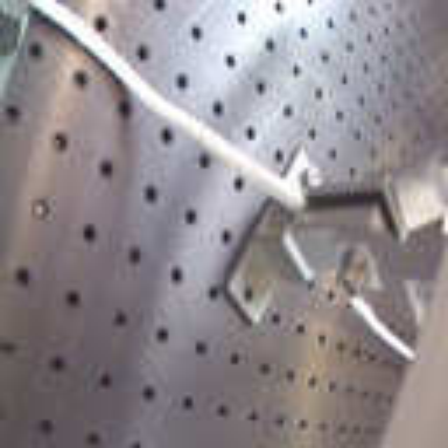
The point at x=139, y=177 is 0.0 centimetres above the table.
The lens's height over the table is 16.9 centimetres.
